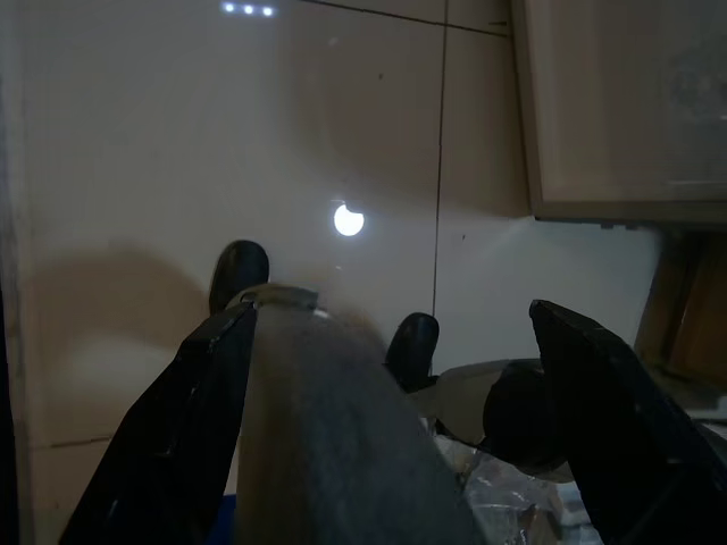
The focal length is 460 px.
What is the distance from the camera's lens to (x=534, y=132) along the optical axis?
2.179ft

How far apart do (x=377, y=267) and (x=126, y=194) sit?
0.34 m

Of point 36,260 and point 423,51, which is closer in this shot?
point 36,260

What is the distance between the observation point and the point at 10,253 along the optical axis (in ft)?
1.70

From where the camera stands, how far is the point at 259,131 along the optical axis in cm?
59.5

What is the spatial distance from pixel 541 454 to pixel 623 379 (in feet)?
0.95

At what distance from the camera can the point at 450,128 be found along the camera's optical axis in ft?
2.24

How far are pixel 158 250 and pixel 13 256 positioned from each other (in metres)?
0.15

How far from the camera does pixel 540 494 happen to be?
0.79 metres

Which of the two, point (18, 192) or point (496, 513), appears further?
point (496, 513)

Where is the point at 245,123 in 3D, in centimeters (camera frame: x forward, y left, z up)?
(58.8, 15.4, 18.9)

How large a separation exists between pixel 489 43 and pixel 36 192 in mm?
629

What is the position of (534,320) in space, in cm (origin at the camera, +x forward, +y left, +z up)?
(11.2, -4.1, -1.2)

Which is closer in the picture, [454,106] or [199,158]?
[199,158]

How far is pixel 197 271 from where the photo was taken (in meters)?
0.59

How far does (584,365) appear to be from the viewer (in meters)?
0.09

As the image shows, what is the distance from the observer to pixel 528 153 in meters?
0.69

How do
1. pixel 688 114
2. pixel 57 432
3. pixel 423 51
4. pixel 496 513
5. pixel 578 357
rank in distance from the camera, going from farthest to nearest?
pixel 496 513, pixel 423 51, pixel 57 432, pixel 688 114, pixel 578 357

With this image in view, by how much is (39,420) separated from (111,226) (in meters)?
0.25

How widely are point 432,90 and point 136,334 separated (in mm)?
518

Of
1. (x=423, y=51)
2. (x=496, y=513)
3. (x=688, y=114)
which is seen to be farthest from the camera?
(x=496, y=513)

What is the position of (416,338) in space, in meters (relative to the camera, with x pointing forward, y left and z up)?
(0.698, -0.074, -0.102)

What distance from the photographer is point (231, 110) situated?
580 mm
